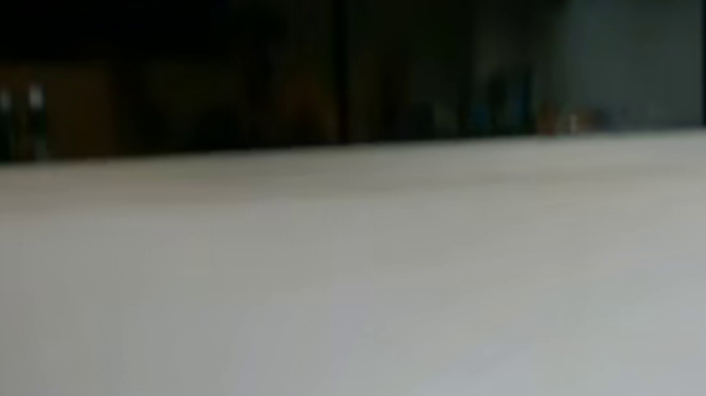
In this image, the depth of the white wall at <326, 353> is roughly 70 cm.
The depth of the spot at pixel <213, 198> is 67 cm.
The range from the camera to the spot at pixel <356, 39> is 71 cm.
In the real scene, the white wall at <326, 353> and the spot at pixel <221, 251> are separated by 12 cm, point to point.
From the spot at pixel <292, 233> to the spot at pixel <356, 39> it is 17 cm.
